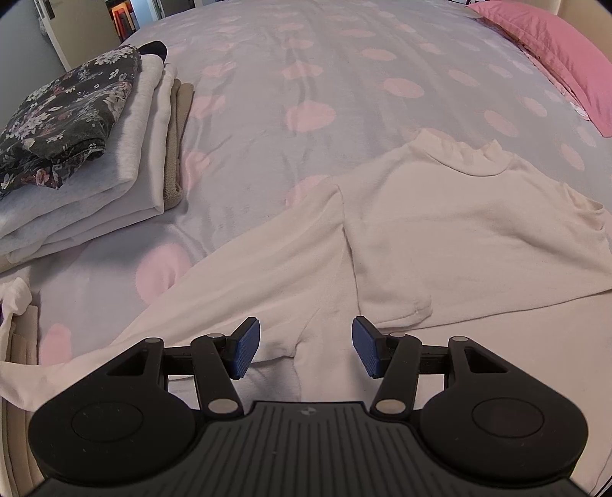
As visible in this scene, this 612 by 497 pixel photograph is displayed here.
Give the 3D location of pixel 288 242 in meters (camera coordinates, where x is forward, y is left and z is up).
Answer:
(0.271, 0.019, 0.012)

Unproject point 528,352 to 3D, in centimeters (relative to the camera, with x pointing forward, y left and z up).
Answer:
(20.7, -21.7, -9.6)

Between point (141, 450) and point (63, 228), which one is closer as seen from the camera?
point (141, 450)

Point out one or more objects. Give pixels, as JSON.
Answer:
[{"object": "pink pillow", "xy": [551, 57]}]

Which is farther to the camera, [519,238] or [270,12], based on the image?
[270,12]

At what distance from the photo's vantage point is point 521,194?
29.5 centimetres

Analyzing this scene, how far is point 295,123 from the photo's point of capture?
0.355 metres

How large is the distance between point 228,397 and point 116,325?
0.252 meters

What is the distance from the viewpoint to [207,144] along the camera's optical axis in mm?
346

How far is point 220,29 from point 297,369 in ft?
2.902

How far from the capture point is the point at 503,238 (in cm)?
26.5

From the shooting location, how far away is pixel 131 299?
25.0 centimetres

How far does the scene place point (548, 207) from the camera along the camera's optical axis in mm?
286

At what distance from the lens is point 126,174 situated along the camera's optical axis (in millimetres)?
205

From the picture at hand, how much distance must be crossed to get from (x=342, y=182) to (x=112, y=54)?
0.368m

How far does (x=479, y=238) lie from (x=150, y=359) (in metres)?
0.304

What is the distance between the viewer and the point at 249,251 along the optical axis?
26.8 centimetres

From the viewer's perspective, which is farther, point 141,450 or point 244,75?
point 244,75
